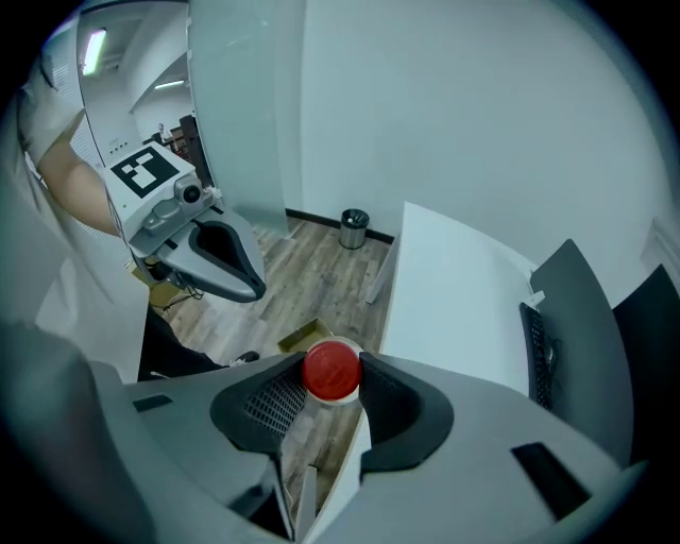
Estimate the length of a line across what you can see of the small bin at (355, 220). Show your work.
Real span: about 36.2 cm
Edges: (348, 247), (357, 209)
Span in pixels = sqrt((357 - 348)^2 + (247 - 209)^2) = 39 px
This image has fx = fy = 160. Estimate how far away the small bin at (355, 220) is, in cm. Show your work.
Distance from the camera = focal length * real span / span in pixels = 160 * 36.2 / 39 = 148.5 cm
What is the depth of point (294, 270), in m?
1.305
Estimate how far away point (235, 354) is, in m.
0.874
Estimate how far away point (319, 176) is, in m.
1.297
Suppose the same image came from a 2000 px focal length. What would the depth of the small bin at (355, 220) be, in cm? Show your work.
Distance from the camera = focal length * real span / span in pixels = 2000 * 36.2 / 39 = 1856.4 cm
